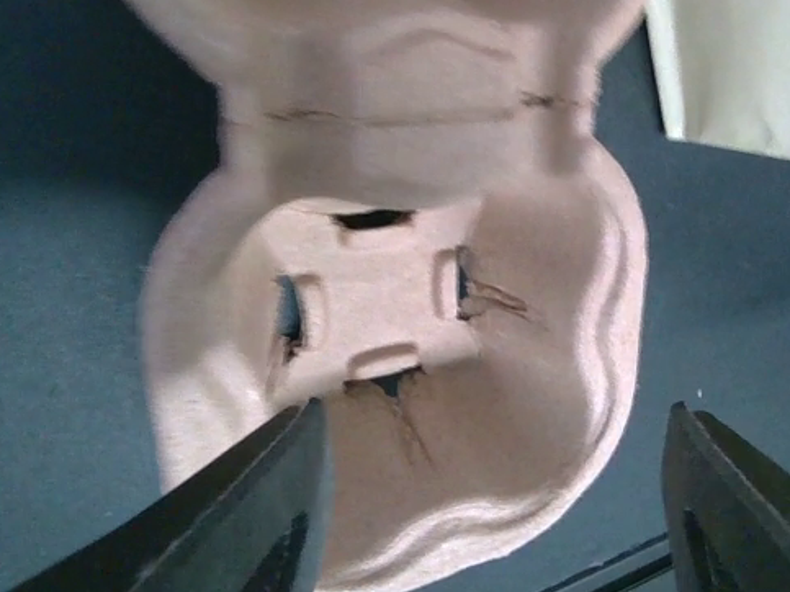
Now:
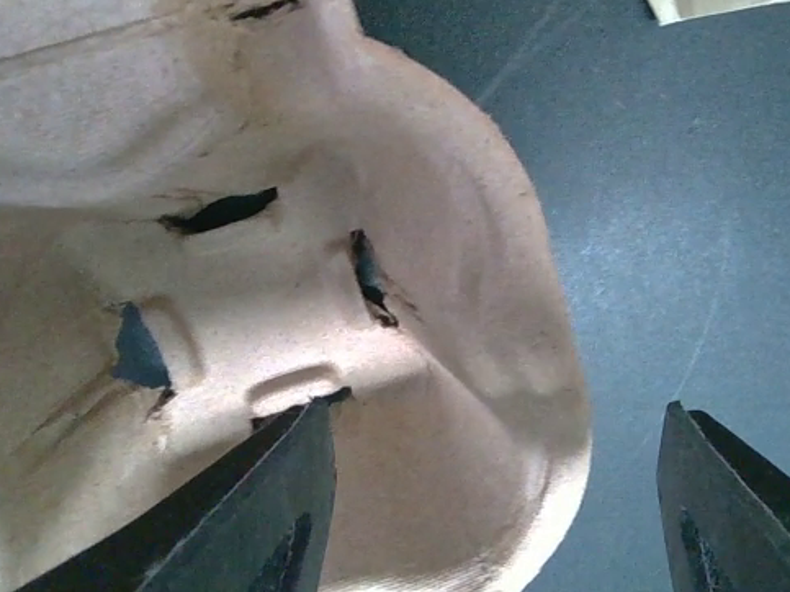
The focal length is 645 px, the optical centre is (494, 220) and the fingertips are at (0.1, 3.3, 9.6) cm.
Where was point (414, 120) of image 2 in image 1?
[606, 192]
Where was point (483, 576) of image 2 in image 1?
[549, 496]
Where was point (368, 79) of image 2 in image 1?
[592, 164]
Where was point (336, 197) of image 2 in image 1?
[461, 219]
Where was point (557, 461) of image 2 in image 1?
[614, 418]
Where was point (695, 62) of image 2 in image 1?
[678, 167]
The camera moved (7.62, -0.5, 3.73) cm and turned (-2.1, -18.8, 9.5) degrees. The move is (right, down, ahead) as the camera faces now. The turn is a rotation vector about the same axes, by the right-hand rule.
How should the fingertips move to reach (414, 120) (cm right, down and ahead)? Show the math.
In image 1: (606, 192)
Lens distortion: small
Corrected for the turn = (606, 192) rotated by (2.1, 18.8, -9.5) degrees = (837, 124)
Parallax in x = 837 - 414 = 423 px
Pixels from centre = 837 - 494 = 343 px
Depth = (focal length · move right - pixels from centre · move ahead) / parallax = (645 · 7.62 - 343 · 3.73) / 423 = (4914.9 - 1279.39) / 423 = 3635.51 / 423 = 8.6 cm
Right of the camera = (x - centre x) · depth / focal length = (414 - 494) · 8.6 / 645 = -1.1 cm
Down from the camera = (y - centre y) · depth / focal length = (120 - 220) · 8.6 / 645 = -1.3 cm
Offset = (right, down, depth) - fingertips = (-1.1, -1.3, 8.6) - (0.1, 3.3, 9.6) = (-1.2, -4.6, -1.0) cm
Between the fingers? no
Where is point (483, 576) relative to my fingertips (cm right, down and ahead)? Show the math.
In image 1: (549, 496)
Lens distortion: small
Corrected for the turn = (549, 496) rotated by (2.1, 18.8, -9.5) degrees = (822, 462)
Parallax in x = 822 - 483 = 339 px
Pixels from centre = 822 - 494 = 328 px
Depth = (focal length · move right - pixels from centre · move ahead) / parallax = (645 · 7.62 - 328 · 3.73) / 339 = (4914.9 - 1223.44) / 339 = 3691.46 / 339 = 10.9 cm
Right of the camera = (x - centre x) · depth / focal length = (483 - 494) · 10.9 / 645 = -0.2 cm
Down from the camera = (y - centre y) · depth / focal length = (576 - 220) · 10.9 / 645 = 6.0 cm
Offset = (right, down, depth) - fingertips = (-0.2, 6.0, 10.9) - (0.1, 3.3, 9.6) = (-0.3, 2.7, 1.3) cm
Between the fingers? no
